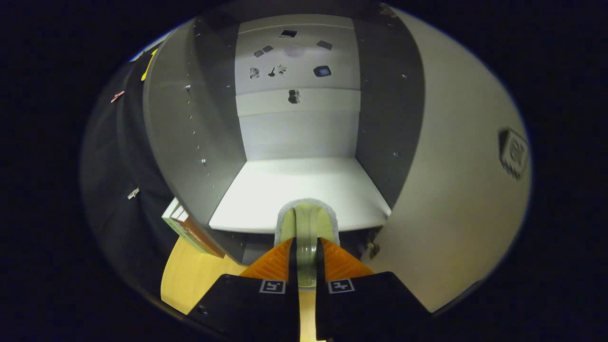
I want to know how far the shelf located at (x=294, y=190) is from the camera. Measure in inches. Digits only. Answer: 12.6
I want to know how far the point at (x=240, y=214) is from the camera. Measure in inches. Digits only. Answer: 10.1
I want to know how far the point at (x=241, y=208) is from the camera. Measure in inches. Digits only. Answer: 10.7
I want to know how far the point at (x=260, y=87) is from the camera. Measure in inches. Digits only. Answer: 12.9
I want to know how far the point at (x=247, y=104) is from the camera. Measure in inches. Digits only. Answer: 14.0
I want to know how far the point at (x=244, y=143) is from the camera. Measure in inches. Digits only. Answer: 16.7
